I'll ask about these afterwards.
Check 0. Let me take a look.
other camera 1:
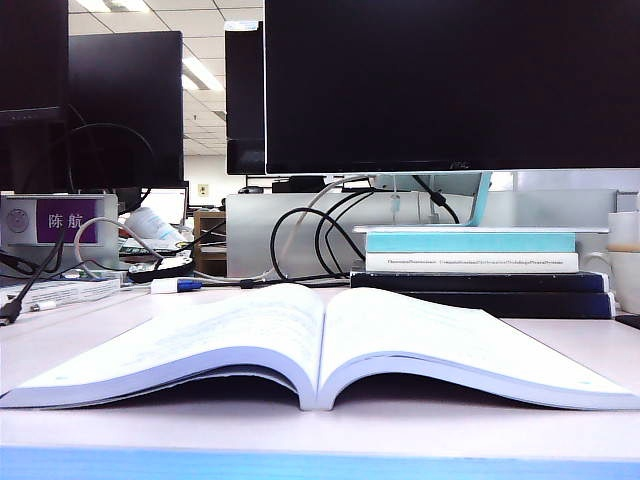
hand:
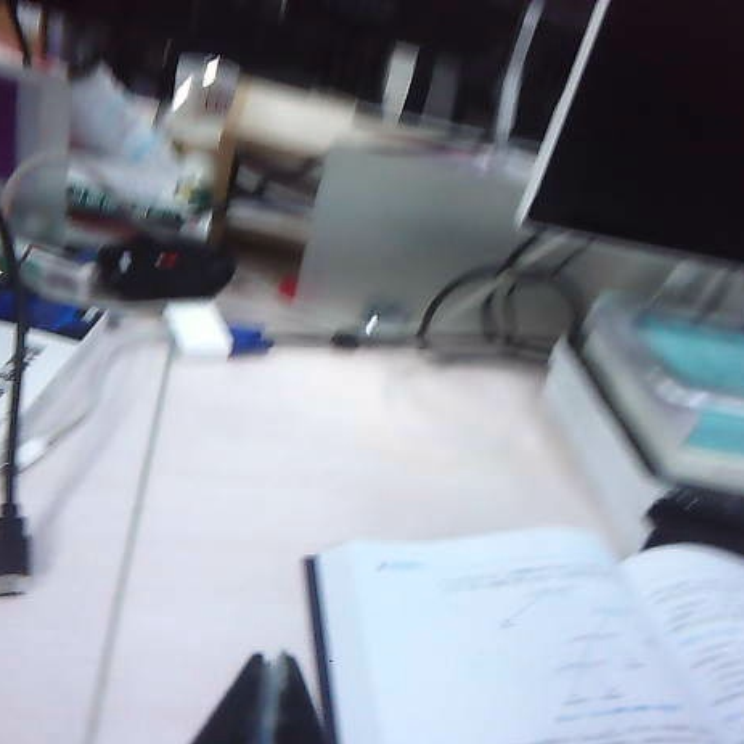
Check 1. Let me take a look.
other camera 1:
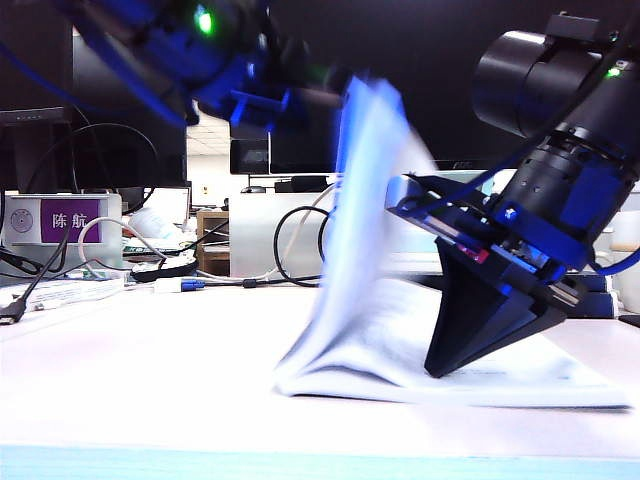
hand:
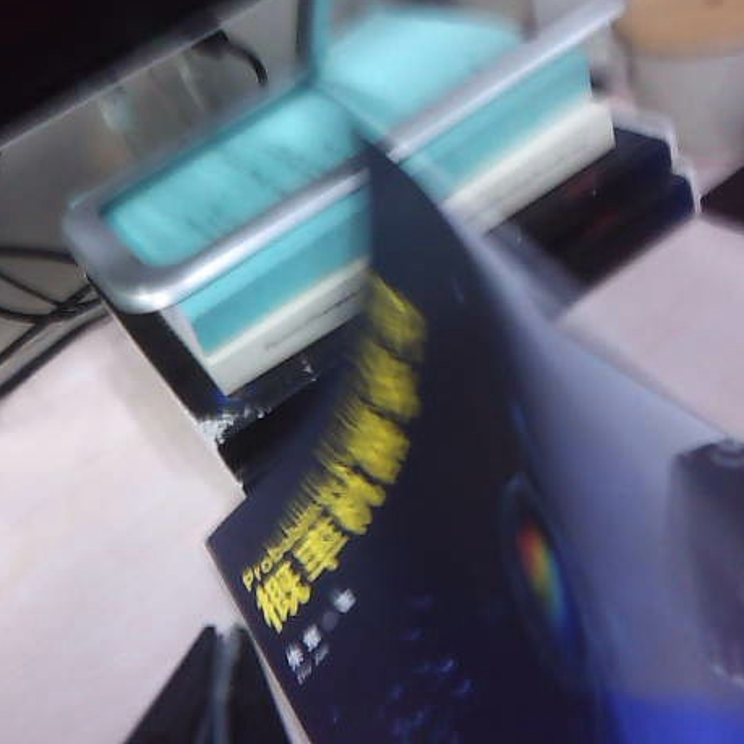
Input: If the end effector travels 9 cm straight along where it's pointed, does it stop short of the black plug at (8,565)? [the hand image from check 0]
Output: yes
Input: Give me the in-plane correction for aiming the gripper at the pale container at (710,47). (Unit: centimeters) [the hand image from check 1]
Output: The move is 22.4 cm right and 3.3 cm up.
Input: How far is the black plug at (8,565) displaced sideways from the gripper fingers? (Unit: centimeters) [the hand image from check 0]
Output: 15.6 cm left.
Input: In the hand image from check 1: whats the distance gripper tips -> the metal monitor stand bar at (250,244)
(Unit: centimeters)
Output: Close to 26.1 cm.
